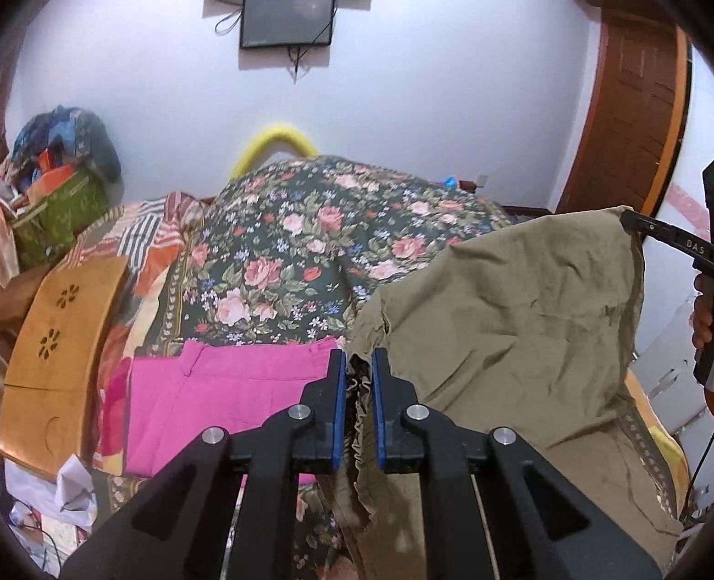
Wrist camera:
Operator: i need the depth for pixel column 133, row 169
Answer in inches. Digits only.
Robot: 40
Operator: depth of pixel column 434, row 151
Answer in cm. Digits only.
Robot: 144
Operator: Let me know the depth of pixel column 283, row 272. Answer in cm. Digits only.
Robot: 43
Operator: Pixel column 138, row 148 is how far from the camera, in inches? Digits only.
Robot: 37
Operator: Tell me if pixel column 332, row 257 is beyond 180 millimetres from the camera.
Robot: Yes
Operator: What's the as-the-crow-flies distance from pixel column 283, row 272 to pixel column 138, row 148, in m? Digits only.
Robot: 1.29
